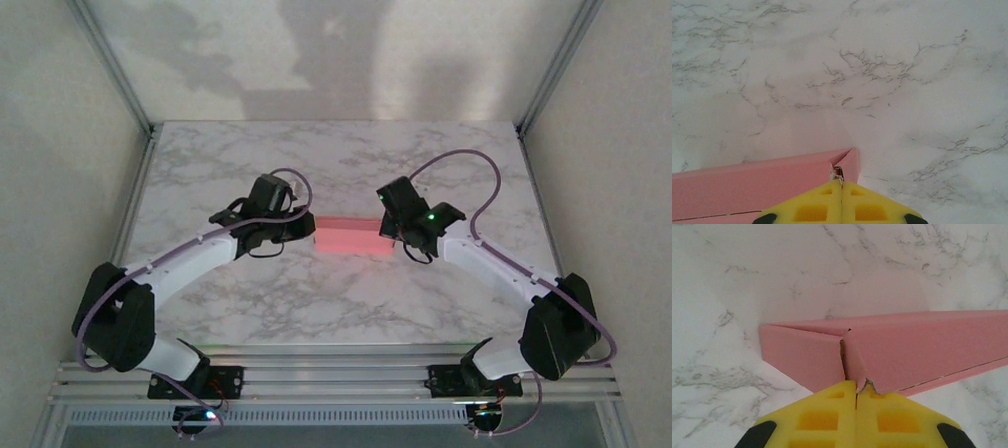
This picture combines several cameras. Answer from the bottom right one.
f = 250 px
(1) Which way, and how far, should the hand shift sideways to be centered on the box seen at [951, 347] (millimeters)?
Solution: right 46
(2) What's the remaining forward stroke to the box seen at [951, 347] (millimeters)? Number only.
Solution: 32
